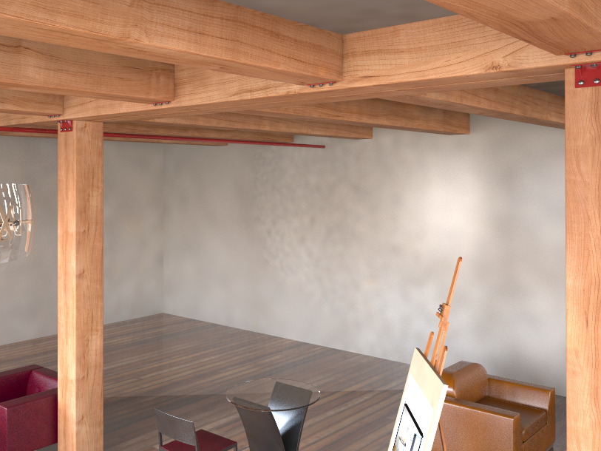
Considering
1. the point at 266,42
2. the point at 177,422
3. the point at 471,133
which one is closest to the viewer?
the point at 266,42

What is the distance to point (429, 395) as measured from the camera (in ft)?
11.4

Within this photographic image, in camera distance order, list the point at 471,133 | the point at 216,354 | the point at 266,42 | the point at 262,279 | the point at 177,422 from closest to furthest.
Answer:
the point at 266,42, the point at 177,422, the point at 471,133, the point at 216,354, the point at 262,279

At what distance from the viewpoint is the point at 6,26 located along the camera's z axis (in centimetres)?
227

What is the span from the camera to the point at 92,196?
581 cm

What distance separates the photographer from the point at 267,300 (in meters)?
10.8

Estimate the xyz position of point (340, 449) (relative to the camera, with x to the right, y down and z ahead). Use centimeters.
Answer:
(37, 211, 639)

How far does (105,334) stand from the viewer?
1079 cm

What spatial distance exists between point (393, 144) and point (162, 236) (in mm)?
5260

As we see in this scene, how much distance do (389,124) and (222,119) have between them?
1.79m

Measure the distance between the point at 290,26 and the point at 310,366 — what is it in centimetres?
649

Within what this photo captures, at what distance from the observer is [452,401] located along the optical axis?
6.06 m

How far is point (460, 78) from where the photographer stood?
3342 millimetres

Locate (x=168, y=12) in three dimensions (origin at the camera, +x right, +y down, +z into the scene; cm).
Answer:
(-56, -90, 269)

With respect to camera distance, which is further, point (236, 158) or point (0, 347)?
point (236, 158)

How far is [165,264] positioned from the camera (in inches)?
489

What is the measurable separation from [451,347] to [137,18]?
7.23 metres

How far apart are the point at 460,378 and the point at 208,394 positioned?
3084 millimetres

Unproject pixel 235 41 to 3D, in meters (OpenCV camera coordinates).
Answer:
(-0.31, -0.87, 3.01)

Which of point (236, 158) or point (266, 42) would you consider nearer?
point (266, 42)

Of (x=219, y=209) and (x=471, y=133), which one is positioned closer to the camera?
(x=471, y=133)

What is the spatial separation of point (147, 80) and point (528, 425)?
14.4 feet

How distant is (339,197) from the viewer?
9.82m
